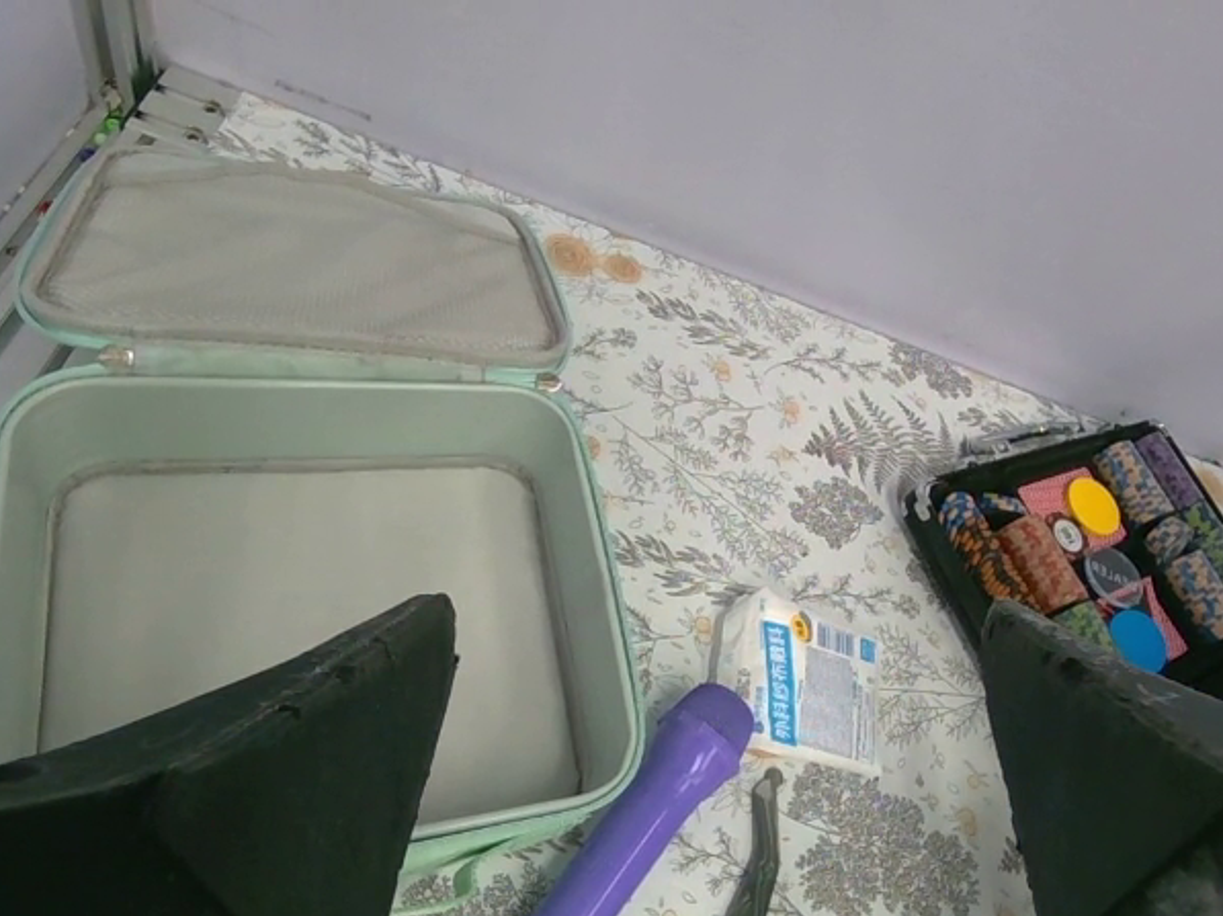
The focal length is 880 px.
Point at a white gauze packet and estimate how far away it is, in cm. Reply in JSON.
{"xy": [793, 660], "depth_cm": 52.4}
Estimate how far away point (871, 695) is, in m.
0.542
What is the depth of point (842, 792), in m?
0.518
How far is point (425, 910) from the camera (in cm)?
36.2
